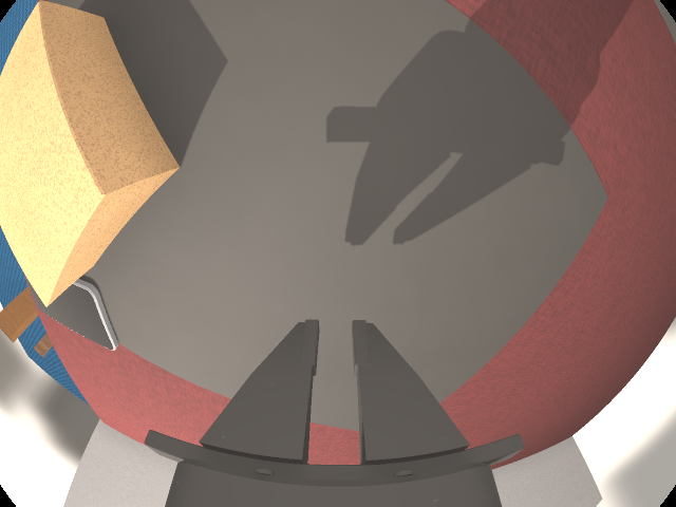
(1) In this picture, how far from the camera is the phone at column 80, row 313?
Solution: 13.9 cm
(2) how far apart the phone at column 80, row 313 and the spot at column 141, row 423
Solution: 25.9 cm
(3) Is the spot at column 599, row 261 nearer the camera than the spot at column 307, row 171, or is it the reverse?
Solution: the spot at column 307, row 171
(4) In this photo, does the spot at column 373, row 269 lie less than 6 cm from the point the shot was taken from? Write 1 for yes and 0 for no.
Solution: 0
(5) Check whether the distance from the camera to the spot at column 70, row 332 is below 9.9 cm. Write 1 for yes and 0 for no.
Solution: 0
